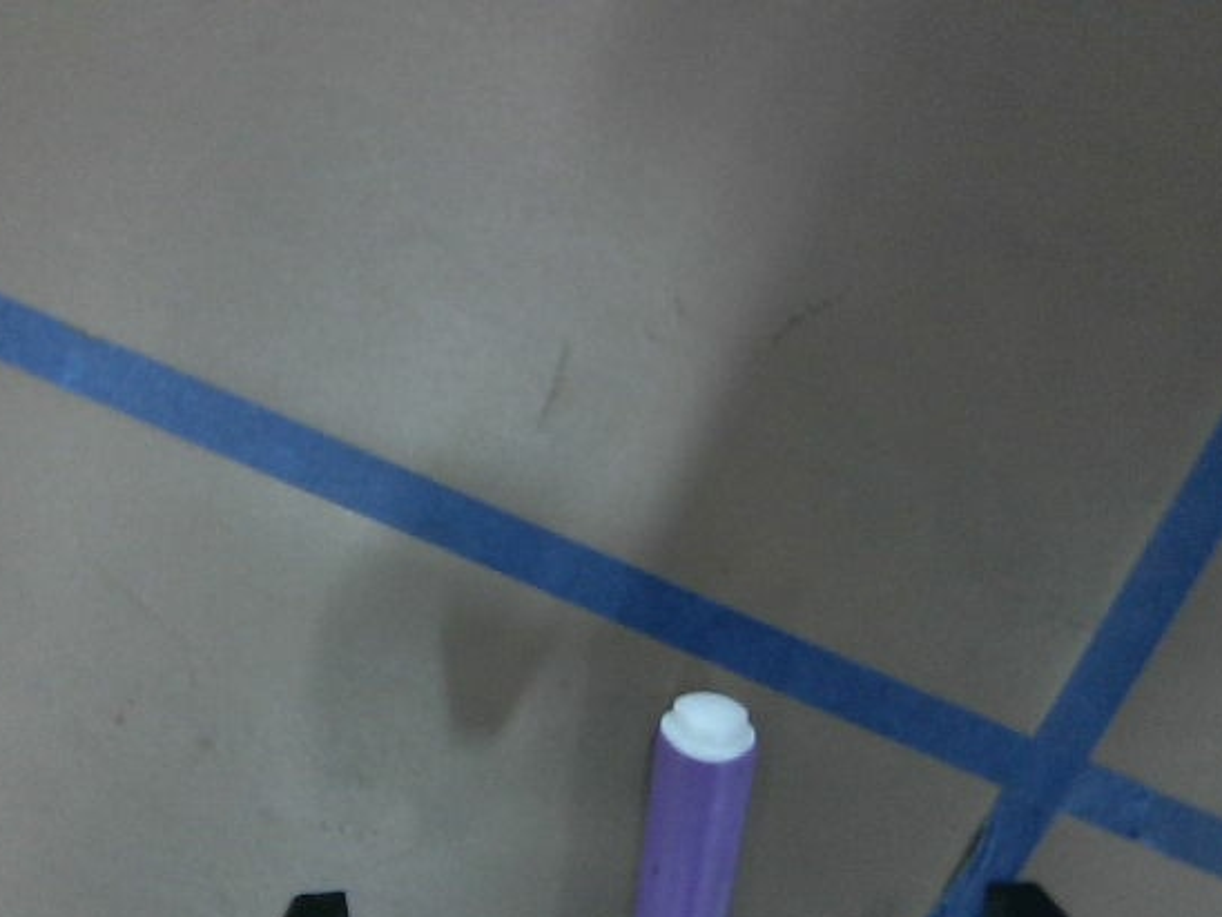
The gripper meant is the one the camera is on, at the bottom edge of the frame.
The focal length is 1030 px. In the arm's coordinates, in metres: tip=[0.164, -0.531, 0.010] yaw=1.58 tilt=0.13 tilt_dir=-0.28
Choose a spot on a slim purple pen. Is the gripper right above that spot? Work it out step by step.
Slim purple pen: at (690, 893)
Going straight down, the gripper lands at: (657, 869)
Gap right in the image ≈ 0.005 m
Gap up in the image ≈ -0.005 m
Image right, in the arm's axes = (cos(yaw), sin(yaw)) = (cos(1.58), sin(1.58)) = (-0.009, 1.000)
Image up, in the arm's axes = (-sin(yaw), cos(yaw)) = (-1.000, -0.009)
Move = gap right × image right + gap up × image up = 0.005 × (-0.009, 1.000) + (-0.005) × (-1.000, -0.009) = (0.005, 0.005) m
Target = tip + move = (0.164, -0.531) + (0.005, 0.005) = (0.169, -0.526) m
Distance to move = √(0.005² + 0.005²) = 0.007 m
Lined up (within 0.02 m)? 0.007 < 0.02, so yes
